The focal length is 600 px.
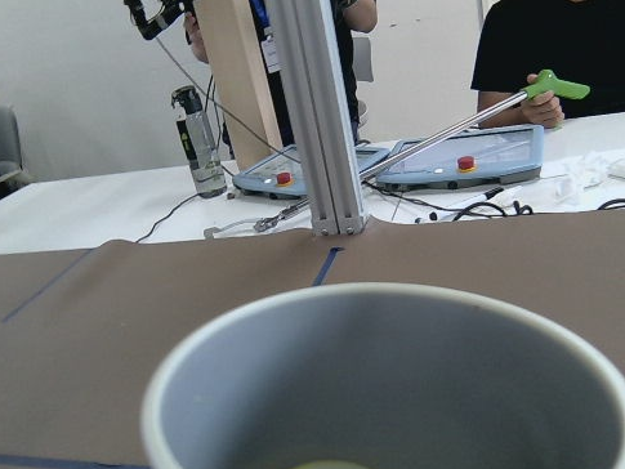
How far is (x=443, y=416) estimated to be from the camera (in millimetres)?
172

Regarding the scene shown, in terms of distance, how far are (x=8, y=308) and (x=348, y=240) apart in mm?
449

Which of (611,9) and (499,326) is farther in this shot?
(611,9)

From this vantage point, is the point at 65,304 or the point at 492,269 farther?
the point at 65,304

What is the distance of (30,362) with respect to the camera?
0.634 meters

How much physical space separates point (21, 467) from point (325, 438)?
16.29 inches

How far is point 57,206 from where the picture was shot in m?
1.526

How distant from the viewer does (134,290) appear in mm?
740

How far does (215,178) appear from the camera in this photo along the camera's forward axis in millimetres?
1320

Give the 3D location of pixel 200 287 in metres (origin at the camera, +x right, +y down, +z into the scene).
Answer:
(-0.133, 0.064, 0.708)

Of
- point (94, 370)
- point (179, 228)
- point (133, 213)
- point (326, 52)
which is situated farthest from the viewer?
point (133, 213)

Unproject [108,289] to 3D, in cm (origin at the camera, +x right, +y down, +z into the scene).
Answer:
(-25.9, 7.0, 76.0)

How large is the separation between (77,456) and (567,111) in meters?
1.340

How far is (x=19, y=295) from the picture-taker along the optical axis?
0.804 meters

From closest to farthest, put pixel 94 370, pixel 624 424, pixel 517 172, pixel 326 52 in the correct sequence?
1. pixel 624 424
2. pixel 94 370
3. pixel 326 52
4. pixel 517 172

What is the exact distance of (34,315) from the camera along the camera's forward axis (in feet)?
2.431

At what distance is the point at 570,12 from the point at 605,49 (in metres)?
0.121

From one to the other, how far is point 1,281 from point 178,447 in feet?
2.720

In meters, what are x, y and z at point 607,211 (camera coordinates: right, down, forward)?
(0.329, -0.025, 0.662)

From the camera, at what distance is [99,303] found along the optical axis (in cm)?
72.7

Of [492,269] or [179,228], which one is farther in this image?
[179,228]

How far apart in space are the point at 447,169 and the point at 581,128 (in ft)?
1.151

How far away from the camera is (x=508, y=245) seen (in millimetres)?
643
